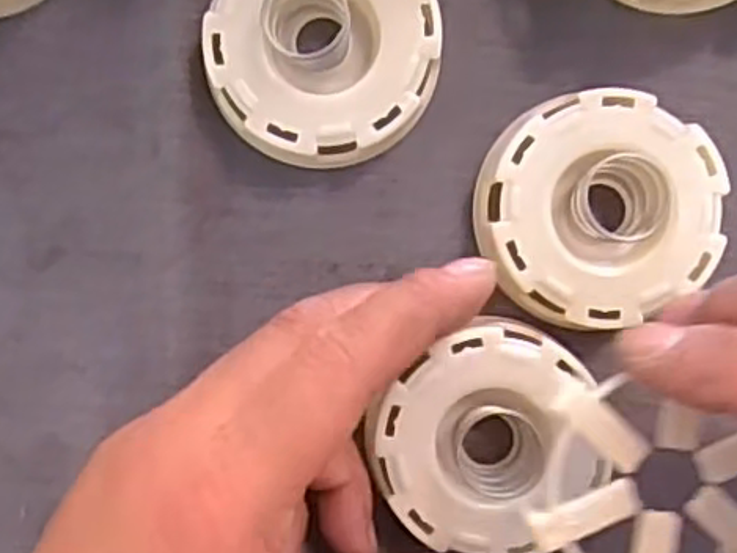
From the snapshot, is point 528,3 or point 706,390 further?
point 528,3

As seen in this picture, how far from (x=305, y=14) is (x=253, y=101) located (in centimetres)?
3.1

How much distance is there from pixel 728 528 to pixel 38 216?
20.0 centimetres

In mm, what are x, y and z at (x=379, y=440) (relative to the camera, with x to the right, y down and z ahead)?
(3, 45, 259)

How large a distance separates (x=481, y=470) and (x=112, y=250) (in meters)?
0.123

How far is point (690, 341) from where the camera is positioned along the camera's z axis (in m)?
0.200

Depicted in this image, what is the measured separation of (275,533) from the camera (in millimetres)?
209

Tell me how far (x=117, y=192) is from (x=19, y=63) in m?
0.048

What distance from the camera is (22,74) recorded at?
0.271m

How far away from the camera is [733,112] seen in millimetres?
278

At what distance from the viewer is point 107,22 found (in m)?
0.269

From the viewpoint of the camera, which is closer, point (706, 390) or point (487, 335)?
point (706, 390)

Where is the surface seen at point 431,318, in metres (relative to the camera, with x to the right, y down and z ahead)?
(0.015, 0.010, 0.225)

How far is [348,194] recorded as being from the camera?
276 mm

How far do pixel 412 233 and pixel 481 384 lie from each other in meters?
0.049

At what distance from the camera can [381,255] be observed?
0.277m

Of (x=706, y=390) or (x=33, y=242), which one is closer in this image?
(x=706, y=390)

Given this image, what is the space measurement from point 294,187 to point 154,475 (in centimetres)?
10.0

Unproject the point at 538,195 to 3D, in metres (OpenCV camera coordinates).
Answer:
(0.046, -0.022, 0.259)

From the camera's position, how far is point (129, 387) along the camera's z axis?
270mm

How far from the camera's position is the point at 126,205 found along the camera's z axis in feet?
0.895
